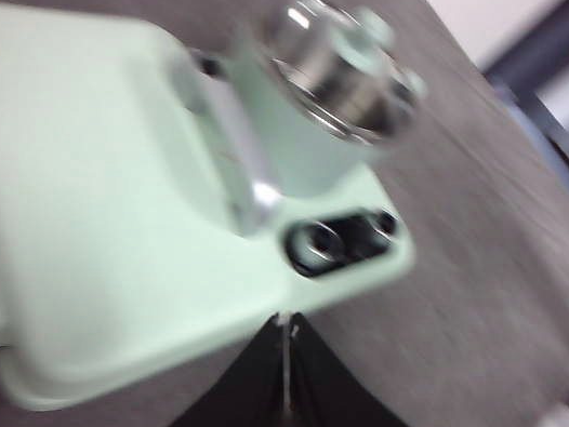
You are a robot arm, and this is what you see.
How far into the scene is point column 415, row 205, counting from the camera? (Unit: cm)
61.4
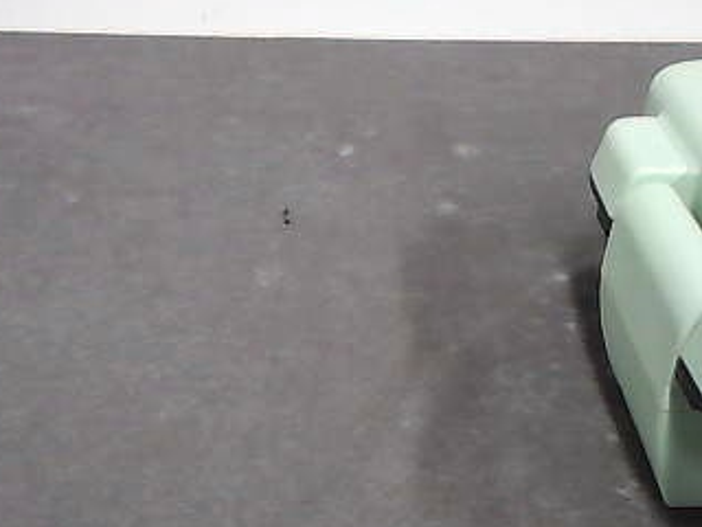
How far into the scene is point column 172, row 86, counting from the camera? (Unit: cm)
60.9
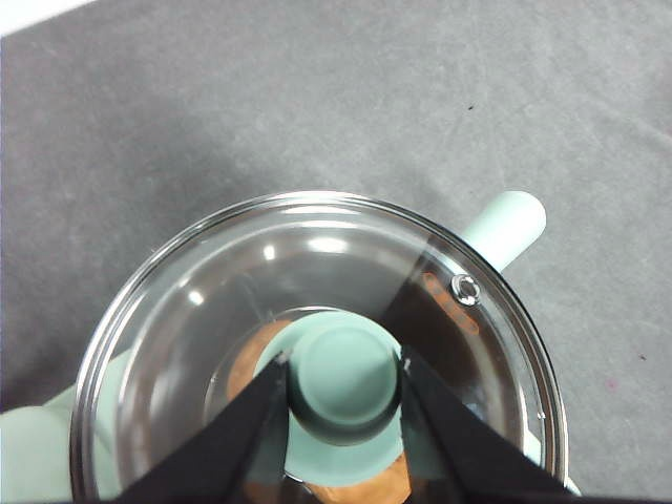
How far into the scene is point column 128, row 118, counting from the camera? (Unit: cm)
38.8
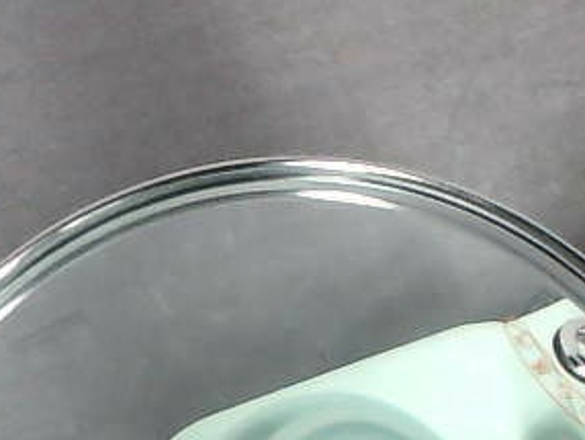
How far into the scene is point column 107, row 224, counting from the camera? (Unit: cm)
18.3
